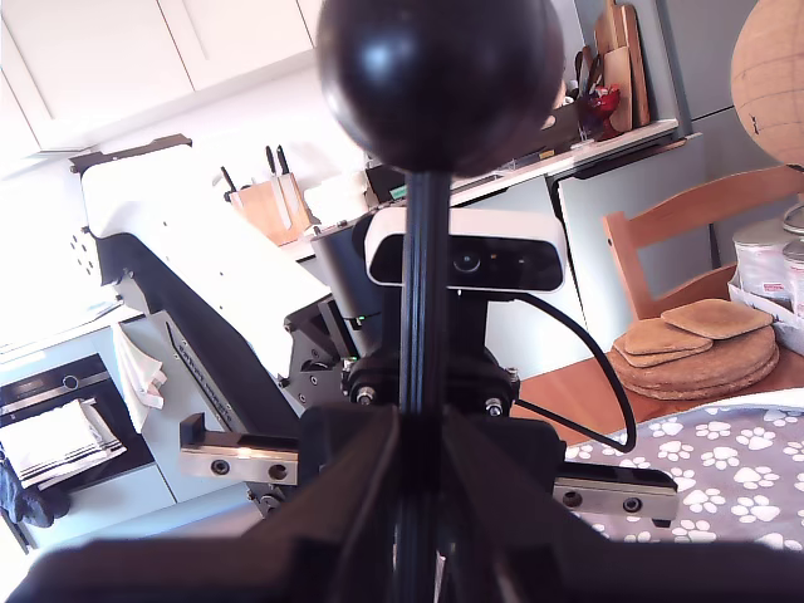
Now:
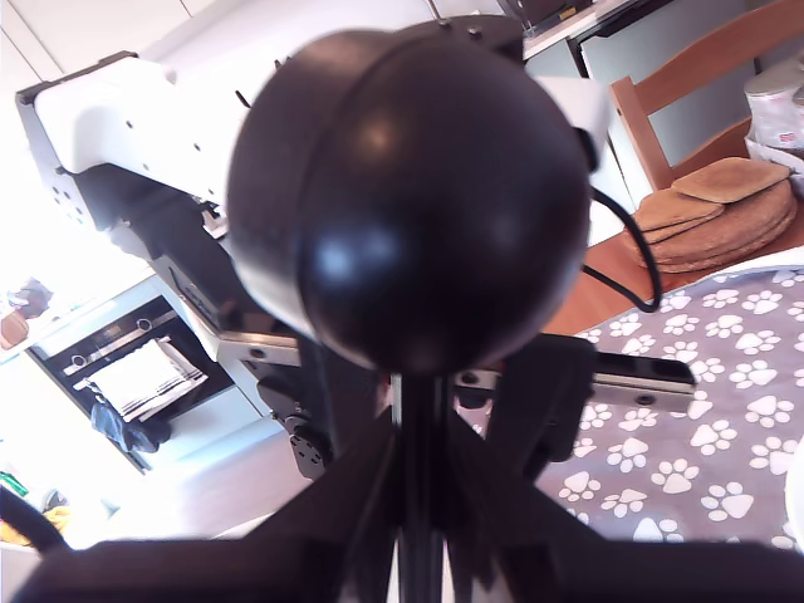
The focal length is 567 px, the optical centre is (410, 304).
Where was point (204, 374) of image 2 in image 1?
[122, 446]
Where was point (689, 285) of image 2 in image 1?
[680, 413]
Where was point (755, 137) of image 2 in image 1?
[739, 283]
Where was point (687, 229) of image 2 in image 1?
[678, 358]
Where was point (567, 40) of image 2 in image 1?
[545, 177]
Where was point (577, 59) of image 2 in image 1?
[552, 195]
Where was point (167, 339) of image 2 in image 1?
[92, 402]
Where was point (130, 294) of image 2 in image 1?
[63, 347]
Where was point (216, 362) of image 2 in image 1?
[140, 434]
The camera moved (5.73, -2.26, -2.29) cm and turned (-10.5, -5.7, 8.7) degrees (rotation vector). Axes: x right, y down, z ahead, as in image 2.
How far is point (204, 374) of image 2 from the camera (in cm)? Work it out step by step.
Same point in image 1: (122, 446)
Lens distortion: small
Without the rotation = (122, 446) rotated by (10.5, 5.7, -8.7) degrees = (213, 370)
Shift in x = 213 - 204 = 9 px, too small to triangulate
Depth by eye ≈ 259.3 cm
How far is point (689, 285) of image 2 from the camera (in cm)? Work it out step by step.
Same point in image 1: (680, 413)
Lens distortion: small
Without the rotation = (680, 413) rotated by (10.5, 5.7, -8.7) degrees = (755, 263)
Shift in x = 755 - 689 = 66 px
Pixels from centre = 755 - 410 = 345 px
Depth = (focal length × move right - pixels from centre × move ahead) / shift = (567 × 5.73 - 345 × (-2.29)) / 66 = (3248.91 - (-790.05)) / 66 = 4038.96 / 66 = 61.2 cm
